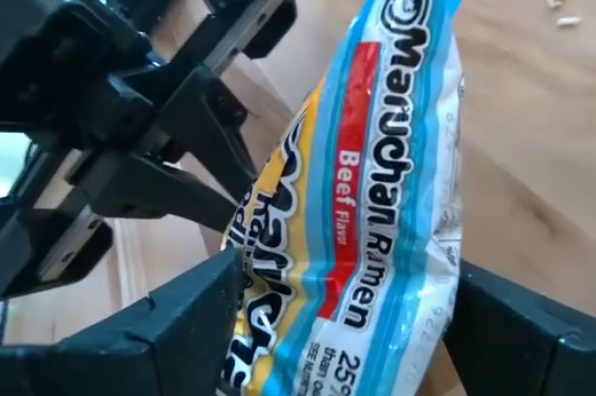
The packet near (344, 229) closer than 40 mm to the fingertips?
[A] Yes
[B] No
A
